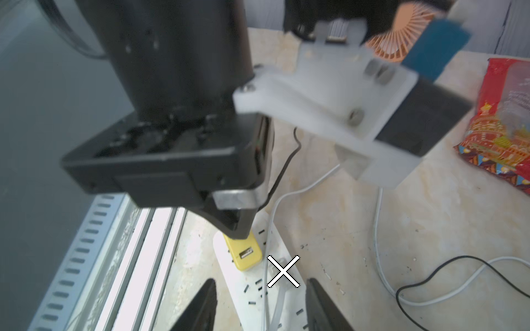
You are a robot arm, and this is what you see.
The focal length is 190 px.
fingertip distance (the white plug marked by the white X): 5.6 inches
